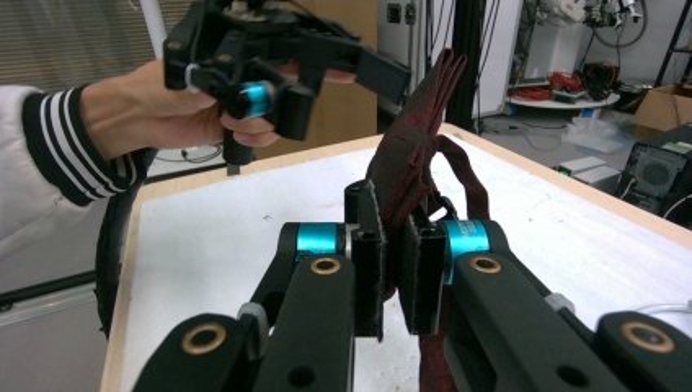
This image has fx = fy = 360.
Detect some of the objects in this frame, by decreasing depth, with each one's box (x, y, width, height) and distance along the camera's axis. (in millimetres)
white round table: [506, 93, 114, 18], 2626 mm
cardboard box: [633, 85, 59, 55], 2126 mm
window blind: [0, 0, 191, 91], 2062 mm
black computer tower: [615, 124, 77, 105], 1322 mm

